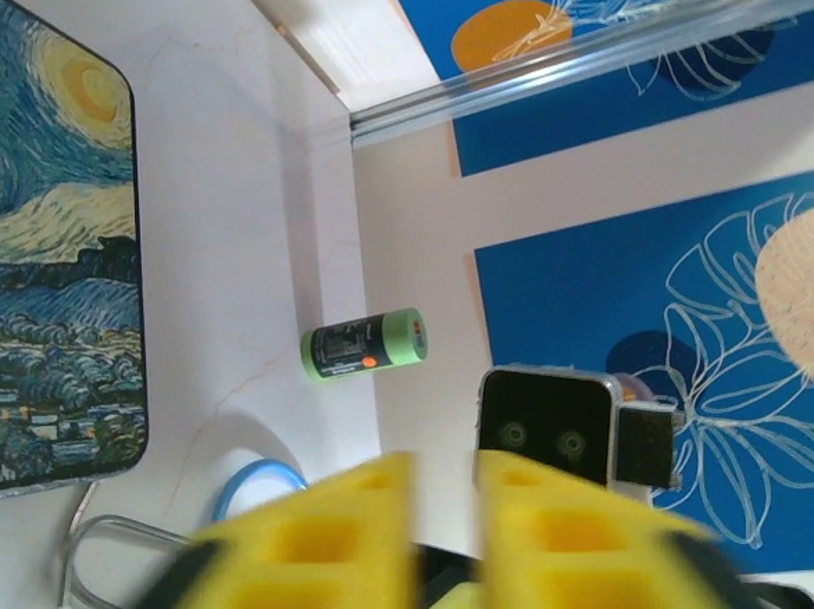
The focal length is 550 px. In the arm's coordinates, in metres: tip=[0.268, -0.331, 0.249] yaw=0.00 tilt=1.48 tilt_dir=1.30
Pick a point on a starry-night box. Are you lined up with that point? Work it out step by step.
Starry-night box: at (52, 261)
Where the gripper would land, going straight down: left of the image
Error right in the image ≈ -0.010 m, ignoring height (the point only appears right of the landing spot because of the viewpoint)
Error up in the image ≈ 0.101 m
Image right, in the arm's axes = (cos(yaw), sin(yaw)) = (cos(0.00), sin(0.00)) = (1.000, 0.000)
Image up, in the arm's axes = (-sin(yaw), cos(yaw)) = (0.000, 1.000)
Move = error right × image right + error up × image up = -0.010 × (1.000, 0.000) + 0.101 × (0.000, 1.000) = (-0.010, 0.101) m
New position = tip + move = (0.268, -0.331) + (-0.010, 0.101) = (0.258, -0.230) m
Length of the move = √((-0.010)² + 0.101²) = 0.101 m
Lined up (within 0.02 m)? 0.101 ≥ 0.02, so no
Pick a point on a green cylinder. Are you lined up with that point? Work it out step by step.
Green cylinder: at (366, 343)
Where the gripper would land, going straight down: left of the image
Error right in the image ≈ 0.247 m
Error up in the image ≈ 0.276 m
Image right, in the arm's axes = (cos(yaw), sin(yaw)) = (cos(0.00), sin(0.00)) = (1.000, 0.000)
Image up, in the arm's axes = (-sin(yaw), cos(yaw)) = (0.000, 1.000)
Move = error right × image right + error up × image up = 0.247 × (1.000, 0.000) + 0.276 × (0.000, 1.000) = (0.247, 0.276) m
New position = tip + move = (0.268, -0.331) + (0.247, 0.276) = (0.515, -0.055) m
Length of the move = √(0.247² + 0.276²) = 0.370 m
Lined up (within 0.02 m)? 0.370 ≥ 0.02, so no
